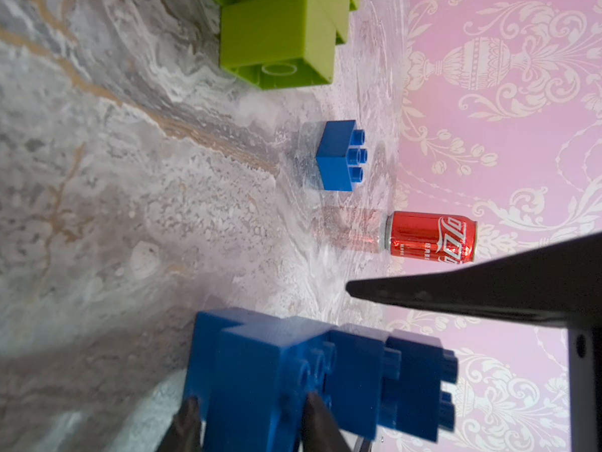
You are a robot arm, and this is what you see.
Operator: Going 28 cm along the direction the fingers point: short of the square blue lego brick at (343, 155) still? Return JSON.
Robot: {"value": false}
Operator: How far up or down in the gripper frame must the TCP shift to be aligned with the square blue lego brick at (343, 155) (cm)? Return JSON. Positive means up.
Robot: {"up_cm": 2.6}
Operator: What lateral offset separates the square blue lego brick at (343, 155) from the gripper's fingertips (cm)? Return JSON. Use signs: + is left.
Robot: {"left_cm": -5.5}
